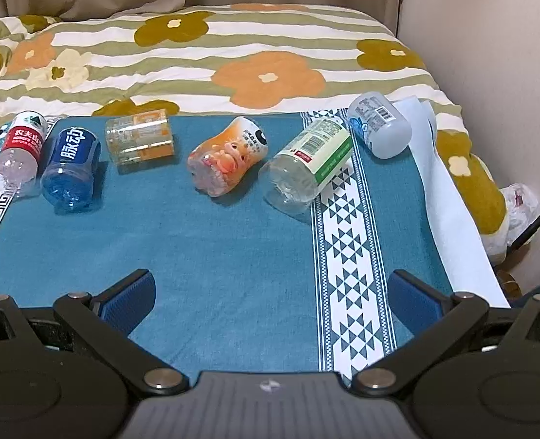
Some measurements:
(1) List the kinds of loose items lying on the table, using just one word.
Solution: Cups
(2) Are the camera and the teal cloth-covered table at (244,257) more than 45cm apart? True or false?
Solution: False.
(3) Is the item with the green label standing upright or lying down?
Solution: Lying on its side
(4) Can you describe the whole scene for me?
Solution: Several clear plastic cups with coloured labels lie along the far side of a table covered in a teal cloth with a black and white patterned strip. A striped and spotted fabric is visible beyond the table. The two dark fingers of a gripper with blue pads reach in from the bottom of the view.
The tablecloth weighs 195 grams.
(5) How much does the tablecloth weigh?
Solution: The tablecloth weighs 195 grams.
